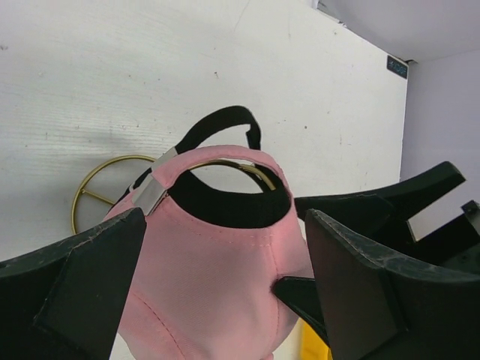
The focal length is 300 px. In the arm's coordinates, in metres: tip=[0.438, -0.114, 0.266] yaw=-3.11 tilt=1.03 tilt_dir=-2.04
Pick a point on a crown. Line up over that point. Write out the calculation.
Crown: at (217, 277)
Where the gripper would land: (200, 211)
Offset right in the picture ≈ 0.006 m
Offset up in the picture ≈ -0.038 m
Picture right, in the arm's axes = (cos(yaw), sin(yaw)) = (cos(-3.11), sin(-3.11)) = (-1.000, -0.032)
Picture up, in the arm's axes = (-sin(yaw), cos(yaw)) = (0.032, -1.000)
Move = offset right · picture right + offset up · picture up = 0.006 · (-1.000, -0.032) + (-0.038) · (0.032, -1.000) = (-0.007, 0.038) m
Goal = tip + move = (0.438, -0.114) + (-0.007, 0.038) = (0.431, -0.076) m
Length of the move = √((-0.007)² + 0.038²) = 0.039 m
Lined up before moving (within 0.02 m)? 0.039 ≥ 0.02, so no
